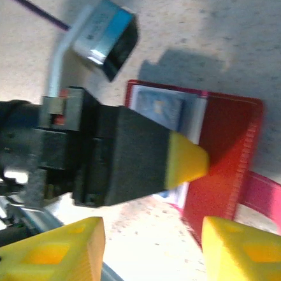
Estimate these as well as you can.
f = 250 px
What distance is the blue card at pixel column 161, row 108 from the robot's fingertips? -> 13.5 cm
